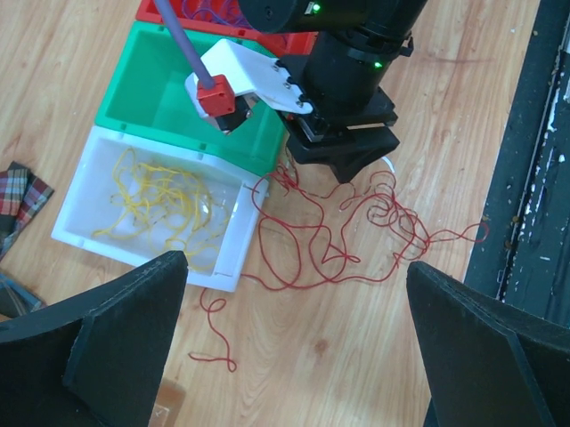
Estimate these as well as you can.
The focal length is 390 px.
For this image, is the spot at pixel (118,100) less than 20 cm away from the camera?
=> No.
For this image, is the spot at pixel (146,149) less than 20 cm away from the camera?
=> No.
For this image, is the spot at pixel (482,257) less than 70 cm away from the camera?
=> Yes.
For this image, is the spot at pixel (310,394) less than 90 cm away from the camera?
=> Yes.
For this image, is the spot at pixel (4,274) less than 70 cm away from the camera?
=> Yes.
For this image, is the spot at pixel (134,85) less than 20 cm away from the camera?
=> No.
